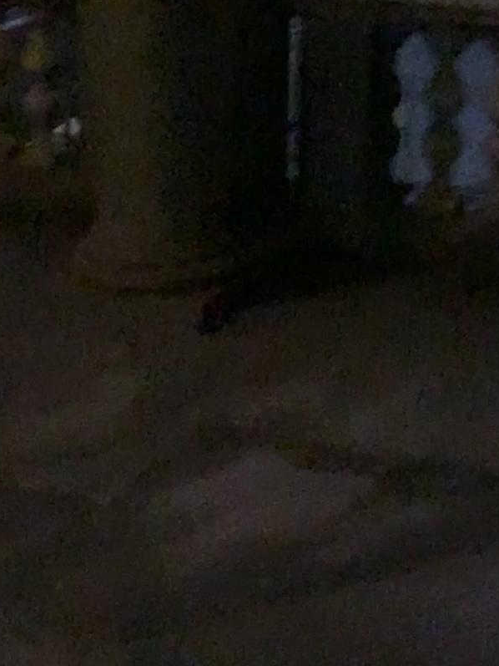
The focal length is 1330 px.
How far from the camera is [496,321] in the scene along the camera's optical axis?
4.34 meters

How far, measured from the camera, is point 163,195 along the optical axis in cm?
430

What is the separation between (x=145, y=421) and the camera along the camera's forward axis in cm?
368

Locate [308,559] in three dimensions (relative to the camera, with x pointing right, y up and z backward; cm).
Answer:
(13, -50, -305)

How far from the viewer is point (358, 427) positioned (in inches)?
144

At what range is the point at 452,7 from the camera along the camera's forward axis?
14.3 feet

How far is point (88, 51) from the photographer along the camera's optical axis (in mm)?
4111

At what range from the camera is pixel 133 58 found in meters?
4.10

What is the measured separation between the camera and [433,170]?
15.3 ft

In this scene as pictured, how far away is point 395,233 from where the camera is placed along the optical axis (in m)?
4.75
